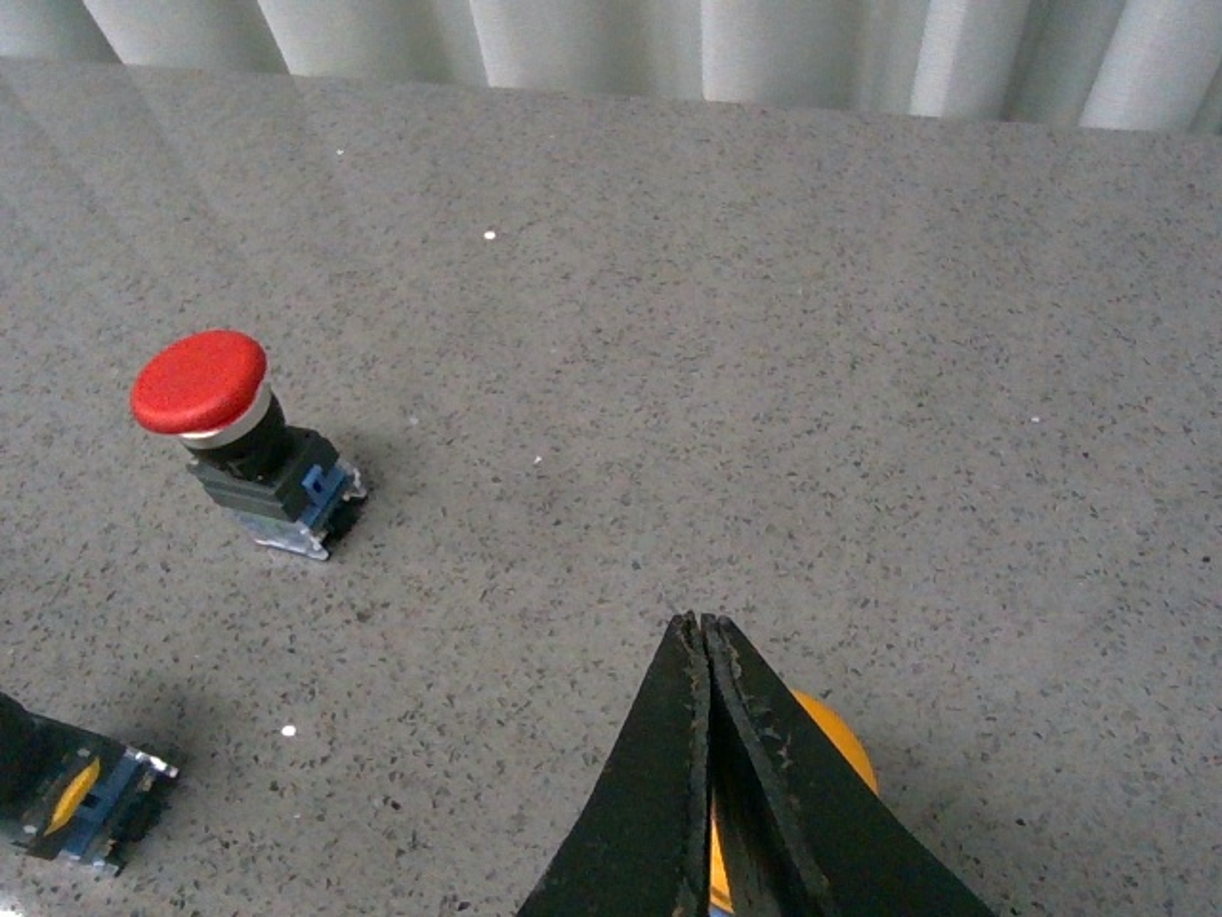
How far is the red button from me, looking through this camera in millimetres? Return JSON.
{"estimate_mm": 216}
I need the width of the red button. Give it in millimetres. Return JSON.
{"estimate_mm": 37}
